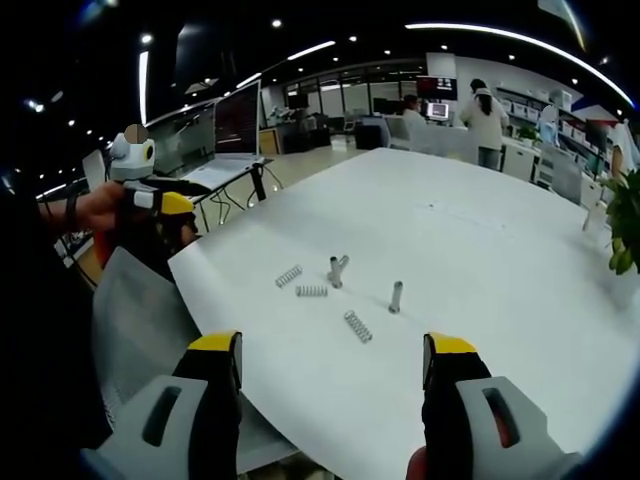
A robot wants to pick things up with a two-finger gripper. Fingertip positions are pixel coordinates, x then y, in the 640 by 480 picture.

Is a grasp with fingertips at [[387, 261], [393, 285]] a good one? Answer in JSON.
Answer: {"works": false, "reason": "misses"}

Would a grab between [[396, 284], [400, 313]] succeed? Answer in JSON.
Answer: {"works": true}

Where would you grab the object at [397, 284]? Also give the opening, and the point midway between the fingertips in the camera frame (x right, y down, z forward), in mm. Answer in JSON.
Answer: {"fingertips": [[380, 288], [412, 309]], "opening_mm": 58, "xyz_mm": [95, 75, 278]}

